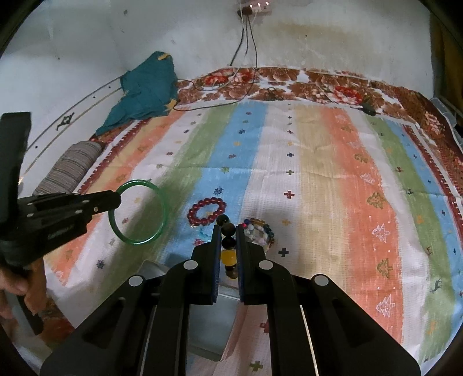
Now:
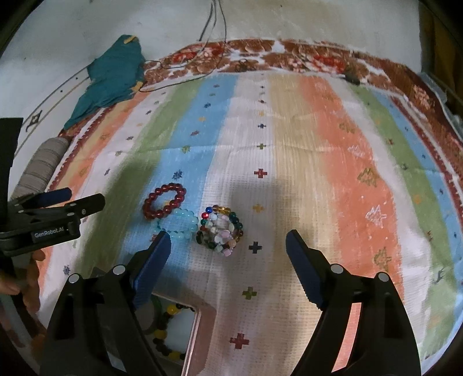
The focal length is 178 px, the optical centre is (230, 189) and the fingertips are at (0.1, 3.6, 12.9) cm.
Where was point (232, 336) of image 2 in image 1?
[262, 321]
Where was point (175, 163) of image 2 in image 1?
[216, 181]
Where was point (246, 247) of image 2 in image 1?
[276, 251]
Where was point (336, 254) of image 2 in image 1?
[347, 261]
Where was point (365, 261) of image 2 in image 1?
[370, 268]
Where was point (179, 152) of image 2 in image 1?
[219, 171]
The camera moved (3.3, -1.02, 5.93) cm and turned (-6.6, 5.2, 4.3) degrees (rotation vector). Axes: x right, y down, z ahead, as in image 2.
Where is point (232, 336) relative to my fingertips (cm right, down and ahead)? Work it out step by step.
Match in image 1: (262, 321)
Lens distortion: too large to triangulate
Depth ≈ 14.5 cm
Right of the camera ≈ 0.1 cm
Down from the camera ≈ 16.0 cm
Offset = (right, down, depth) − fingertips = (0.1, 16.0, 14.5) − (0.1, 3.6, 12.9) = (0.0, 12.4, 1.6) cm
Would the fingertips close on that exact spot? no
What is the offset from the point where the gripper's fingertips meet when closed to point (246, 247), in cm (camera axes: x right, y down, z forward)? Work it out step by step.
Match in image 1: (276, 251)
Lens distortion: too large to triangulate
Depth ≈ 21.1 cm
Right of the camera ≈ 1.9 cm
Down from the camera ≈ 7.1 cm
Offset = (right, down, depth) − fingertips = (1.9, 7.1, 21.1) − (0.1, 3.6, 12.9) = (1.8, 3.5, 8.2) cm
Would the fingertips close on that exact spot? no
